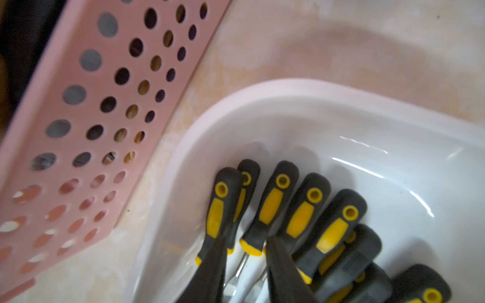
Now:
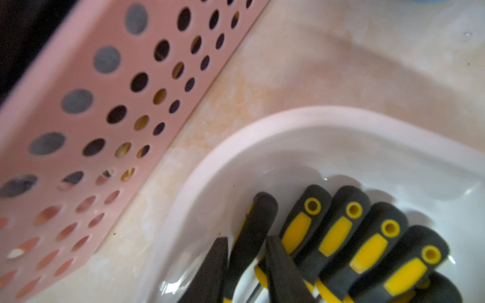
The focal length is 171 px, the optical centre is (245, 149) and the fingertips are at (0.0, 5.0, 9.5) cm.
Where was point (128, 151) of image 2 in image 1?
[125, 136]
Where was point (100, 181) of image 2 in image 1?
[106, 161]
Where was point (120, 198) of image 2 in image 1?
[127, 178]
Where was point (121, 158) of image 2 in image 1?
[120, 142]
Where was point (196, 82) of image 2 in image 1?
[177, 72]
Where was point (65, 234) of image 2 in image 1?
[85, 206]
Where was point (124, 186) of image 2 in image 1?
[128, 168]
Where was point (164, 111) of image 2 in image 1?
[151, 100]
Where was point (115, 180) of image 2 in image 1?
[119, 161]
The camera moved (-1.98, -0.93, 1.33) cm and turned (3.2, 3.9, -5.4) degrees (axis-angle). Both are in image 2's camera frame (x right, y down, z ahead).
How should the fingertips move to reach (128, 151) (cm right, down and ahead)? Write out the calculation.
Match in image 1: (125, 136)
Lens distortion: small
Without the rotation = (125, 136) rotated by (-3.2, -3.9, 5.4) degrees = (109, 133)
Shift in x = 109 - 128 = -19 px
Pixels from centre = 109 - 245 = -136 px
Depth = (focal length * move right - pixels from centre * move ahead) / shift = (171 * (-1.98) - (-136) * 1.33) / (-19) = (-338.58 - (-180.88)) / (-19) = -157.7 / (-19) = 8.3 cm
Right of the camera = (x - centre x) * depth / focal length = (128 - 245) * 8.3 / 171 = -5.7 cm
Down from the camera = (y - centre y) * depth / focal length = (151 - 149) * 8.3 / 171 = 0.1 cm
From the fingertips = (right, down, depth) - fingertips = (-5.7, 0.1, 8.3) - (0.0, 5.0, 9.5) = (-5.7, -4.9, -1.2) cm
Between the fingers? no
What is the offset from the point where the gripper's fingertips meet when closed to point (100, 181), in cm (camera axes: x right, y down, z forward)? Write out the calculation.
Match in image 1: (106, 161)
Lens distortion: small
Without the rotation = (106, 161) rotated by (-3.2, -3.9, 5.4) degrees = (84, 157)
Shift in y = 157 - 181 = -24 px
Pixels from centre = 157 - 149 = 8 px
Depth = (focal length * move down - pixels from centre * move ahead) / shift = (171 * (-0.93) - 8 * 1.33) / (-24) = (-159.03 - 10.64) / (-24) = -169.67 / (-24) = 7.1 cm
Right of the camera = (x - centre x) * depth / focal length = (100 - 245) * 7.1 / 171 = -6.0 cm
Down from the camera = (y - centre y) * depth / focal length = (181 - 149) * 7.1 / 171 = 1.3 cm
From the fingertips = (right, down, depth) - fingertips = (-6.0, 1.3, 7.1) - (0.0, 5.0, 9.5) = (-6.0, -3.7, -2.4) cm
Between the fingers? no
